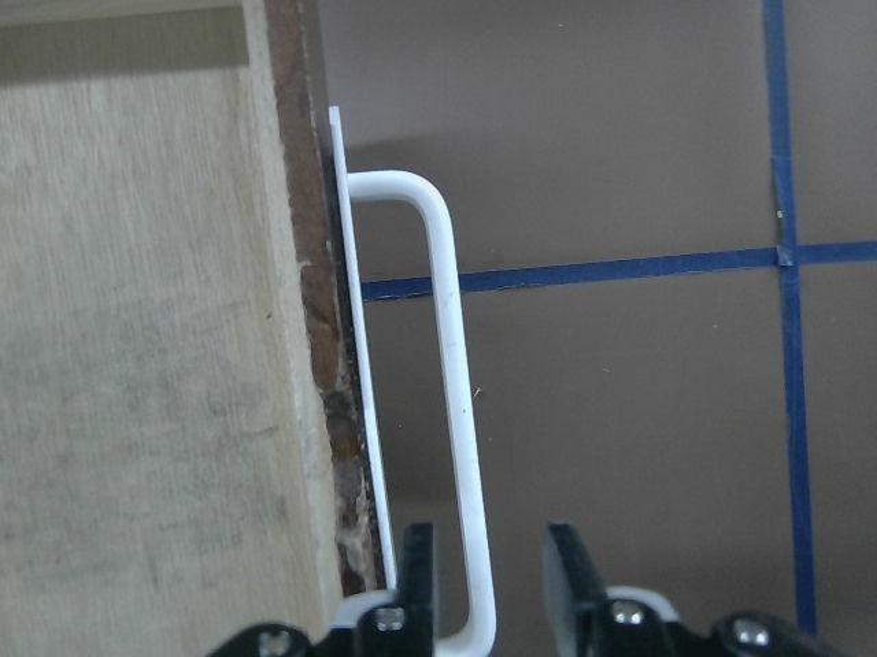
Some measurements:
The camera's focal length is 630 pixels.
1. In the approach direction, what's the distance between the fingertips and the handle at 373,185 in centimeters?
7 centimeters
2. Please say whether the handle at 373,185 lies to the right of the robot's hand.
No
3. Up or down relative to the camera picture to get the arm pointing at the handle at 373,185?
Up
